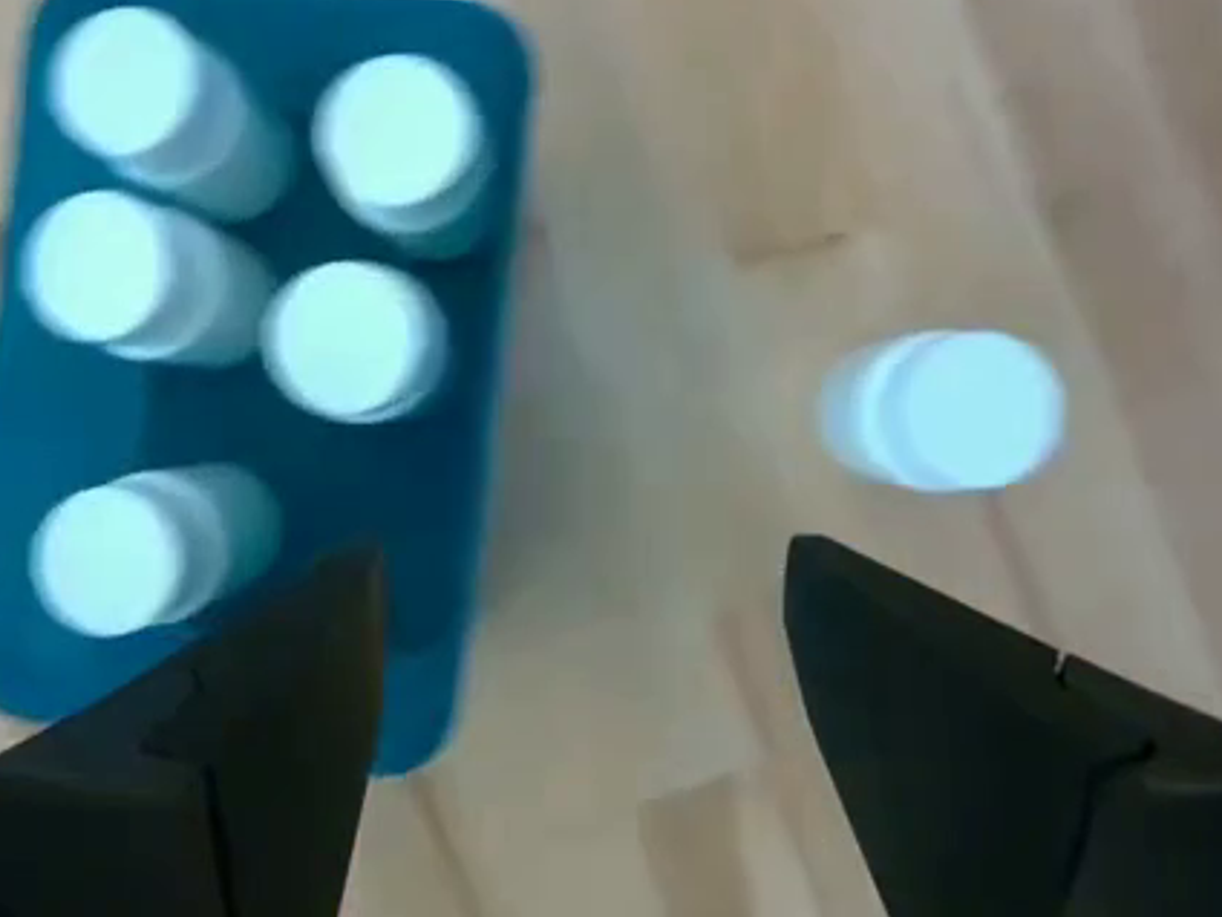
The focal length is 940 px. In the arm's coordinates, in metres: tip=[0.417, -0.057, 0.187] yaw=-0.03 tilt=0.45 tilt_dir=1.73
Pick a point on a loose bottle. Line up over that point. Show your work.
Loose bottle: pixel (946, 416)
Where the gripper would land: (596, 532)
Gap right in the image ≈ 0.084 m
Gap up in the image ≈ 0.029 m
Image right, in the arm's axes = (cos(yaw), sin(yaw)) = (cos(-0.03), sin(-0.03)) = (1.000, -0.030)
Image up, in the arm's axes = (-sin(yaw), cos(yaw)) = (0.030, 1.000)
Move = gap right * image right + gap up * image up = 0.084 * (1.000, -0.030) + 0.029 * (0.030, 1.000) = (0.085, 0.026) m
Target = tip + move = (0.417, -0.057) + (0.085, 0.026) = (0.502, -0.031) m
Length of the move = sqrt(0.085^2 + 0.026^2) = 0.089 m
Lined up before moving (within 0.02 m)? 0.089 >= 0.02, so no
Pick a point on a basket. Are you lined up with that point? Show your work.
Basket: pixel (188, 410)
Where the gripper would land: (596, 532)
Gap right in the image ≈ -0.130 m
Gap up in the image ≈ 0.039 m
Image right, in the arm's axes = (cos(yaw), sin(yaw)) = (cos(-0.03), sin(-0.03)) = (1.000, -0.030)
Image up, in the arm's axes = (-sin(yaw), cos(yaw)) = (0.030, 1.000)
Move = gap right * image right + gap up * image up = -0.130 * (1.000, -0.030) + 0.039 * (0.030, 1.000) = (-0.129, 0.043) m
Target = tip + move = (0.417, -0.057) + (-0.129, 0.043) = (0.288, -0.014) m
Length of the move = sqrt((-0.129)^2 + 0.043^2) = 0.136 m
Lined up (within 0.02 m)? 0.136 >= 0.02, so no
